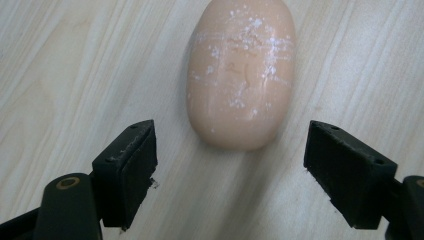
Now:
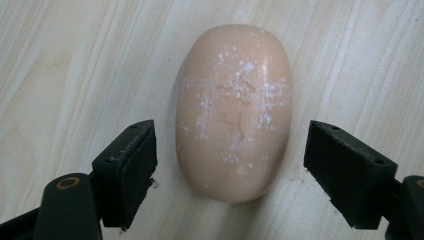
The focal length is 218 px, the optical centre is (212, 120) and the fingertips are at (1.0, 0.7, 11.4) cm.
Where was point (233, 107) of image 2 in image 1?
[241, 58]
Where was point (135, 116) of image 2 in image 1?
[149, 74]
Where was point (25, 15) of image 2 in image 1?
out of view
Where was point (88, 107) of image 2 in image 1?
[106, 64]
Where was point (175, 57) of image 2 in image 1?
[189, 22]
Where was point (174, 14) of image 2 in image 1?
out of view
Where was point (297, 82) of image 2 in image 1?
[301, 48]
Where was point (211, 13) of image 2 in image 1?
out of view
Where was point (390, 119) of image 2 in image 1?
[387, 86]
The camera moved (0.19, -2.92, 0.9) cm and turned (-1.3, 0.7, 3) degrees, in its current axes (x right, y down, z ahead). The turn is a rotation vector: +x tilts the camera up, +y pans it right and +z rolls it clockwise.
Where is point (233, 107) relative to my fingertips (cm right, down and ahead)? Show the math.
Same point in image 1: (241, 58)
Lens distortion: small
Corrected for the turn = (241, 58) rotated by (1.3, -0.7, -3) degrees = (235, 51)
Shift in y = 51 - 107 = -56 px
Pixels from centre = 51 - 120 = -69 px
Depth = (focal length × move down - pixels from centre × move ahead) / shift = (218 × (-2.92) - (-69) × 0.9) / (-56) = (-636.56 - (-62.1)) / (-56) = -574.46 / (-56) = 10.3 cm
Right of the camera = (x - centre x) × depth / focal length = (233 - 212) × 10.3 / 218 = 1.0 cm
Down from the camera = (y - centre y) × depth / focal length = (107 - 120) × 10.3 / 218 = -0.6 cm
From the fingertips = (right, down, depth) - fingertips = (1.0, -0.6, 10.3) - (1.0, 0.7, 11.4) = (0.0, -1.3, -1.1) cm
Between the fingers? maybe
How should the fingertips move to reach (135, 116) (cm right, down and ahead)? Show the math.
Same point in image 1: (149, 74)
Lens distortion: small
Corrected for the turn = (149, 74) rotated by (1.3, -0.7, -3) degrees = (143, 72)
Shift in y = 72 - 116 = -44 px
Pixels from centre = 72 - 120 = -48 px
Depth = (focal length × move down - pixels from centre × move ahead) / shift = (218 × (-2.92) - (-48) × 0.9) / (-44) = (-636.56 - (-43.2)) / (-44) = -593.36 / (-44) = 13.5 cm
Right of the camera = (x - centre x) × depth / focal length = (135 - 212) × 13.5 / 218 = -4.8 cm
Down from the camera = (y - centre y) × depth / focal length = (116 - 120) × 13.5 / 218 = -0.2 cm
From the fingertips = (right, down, depth) - fingertips = (-4.8, -0.2, 13.5) - (1.0, 0.7, 11.4) = (-5.8, -0.9, 2.1) cm
Between the fingers? no
